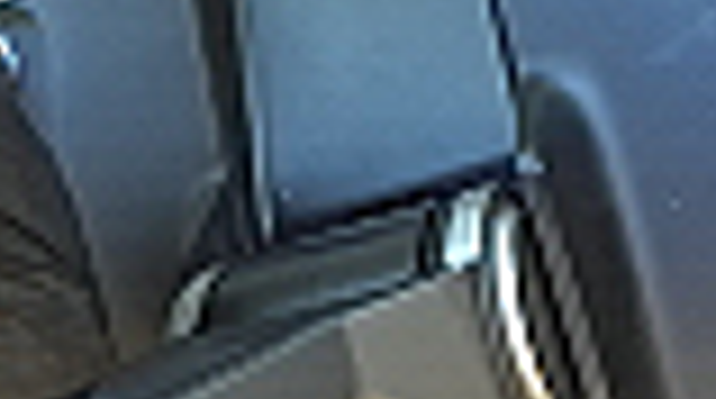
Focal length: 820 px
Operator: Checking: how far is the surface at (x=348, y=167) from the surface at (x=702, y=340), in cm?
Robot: About 24.4 cm, straight-line.
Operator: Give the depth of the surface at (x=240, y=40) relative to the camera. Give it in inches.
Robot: Close to 22.8 in.
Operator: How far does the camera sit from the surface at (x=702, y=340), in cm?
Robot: Estimated at 37.5 cm.
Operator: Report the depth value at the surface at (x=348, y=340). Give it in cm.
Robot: It's about 29.3 cm away.
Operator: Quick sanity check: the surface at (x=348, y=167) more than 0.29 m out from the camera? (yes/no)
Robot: yes
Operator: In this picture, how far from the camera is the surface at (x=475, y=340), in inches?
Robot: About 13.4 in.
